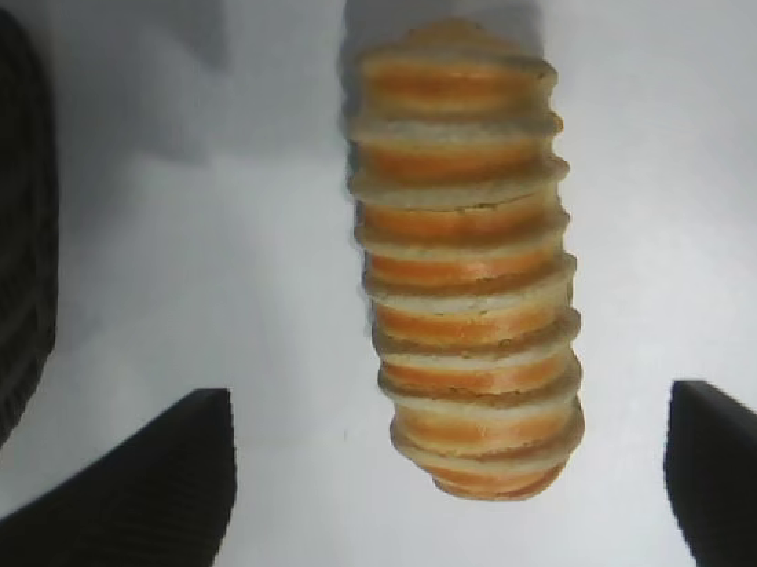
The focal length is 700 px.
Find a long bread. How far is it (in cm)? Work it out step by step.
Position in the image: (461, 256)
Opposite edges: (363, 270), (567, 252)
Span in the image = sqrt((567 - 363)^2 + (270 - 252)^2) = 205 px
True span: about 5.5 cm
Distance from the camera = focal length * true span / span in the image = 700 * 5.5 / 205 = 18.8 cm
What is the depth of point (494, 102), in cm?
17.7
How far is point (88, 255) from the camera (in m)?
0.23
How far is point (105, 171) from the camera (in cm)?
22.1
